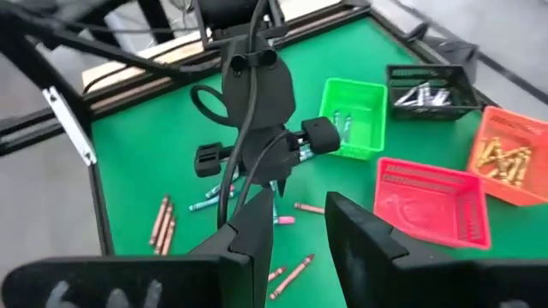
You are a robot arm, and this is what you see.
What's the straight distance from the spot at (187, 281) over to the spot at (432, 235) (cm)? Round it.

It comes to 43 cm.

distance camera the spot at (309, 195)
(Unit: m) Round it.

0.48 m or so.

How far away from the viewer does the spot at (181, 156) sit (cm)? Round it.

54 cm or so.

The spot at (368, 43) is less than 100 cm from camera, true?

Yes

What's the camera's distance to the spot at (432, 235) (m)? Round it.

Somewhere near 0.39 m.

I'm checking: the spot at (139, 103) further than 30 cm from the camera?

Yes

